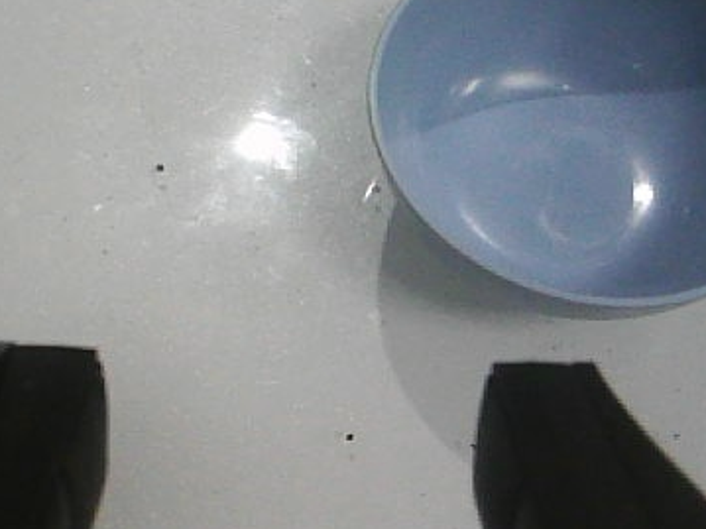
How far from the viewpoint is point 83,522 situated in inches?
4.09

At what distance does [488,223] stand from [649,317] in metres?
0.060

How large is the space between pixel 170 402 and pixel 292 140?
0.341 ft

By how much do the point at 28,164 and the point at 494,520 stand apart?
27.7cm

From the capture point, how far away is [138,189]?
1.107ft

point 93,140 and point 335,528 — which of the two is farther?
point 93,140

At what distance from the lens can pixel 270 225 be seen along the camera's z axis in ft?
1.095

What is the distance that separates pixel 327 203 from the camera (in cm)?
33.8

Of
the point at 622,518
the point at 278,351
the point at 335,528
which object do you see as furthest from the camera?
the point at 278,351

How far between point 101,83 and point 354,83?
0.096 meters

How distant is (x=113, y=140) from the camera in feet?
1.132

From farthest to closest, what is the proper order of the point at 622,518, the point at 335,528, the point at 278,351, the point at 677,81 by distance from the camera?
the point at 677,81
the point at 278,351
the point at 335,528
the point at 622,518

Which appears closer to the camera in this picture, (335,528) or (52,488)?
(52,488)

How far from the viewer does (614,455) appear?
0.096 m

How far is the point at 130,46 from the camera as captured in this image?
1.189 ft

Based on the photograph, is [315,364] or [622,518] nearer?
[622,518]

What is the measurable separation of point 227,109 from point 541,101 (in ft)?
0.379

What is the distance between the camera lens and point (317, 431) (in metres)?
0.306

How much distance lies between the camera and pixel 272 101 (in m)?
0.355

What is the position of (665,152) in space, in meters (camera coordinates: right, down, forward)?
(0.109, -0.039, 0.341)

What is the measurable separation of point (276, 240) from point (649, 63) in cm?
14.6

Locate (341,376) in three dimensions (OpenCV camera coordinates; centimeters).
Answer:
(-0.4, 3.6, 31.3)

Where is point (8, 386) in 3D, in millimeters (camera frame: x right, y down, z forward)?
(-37, 13, 104)
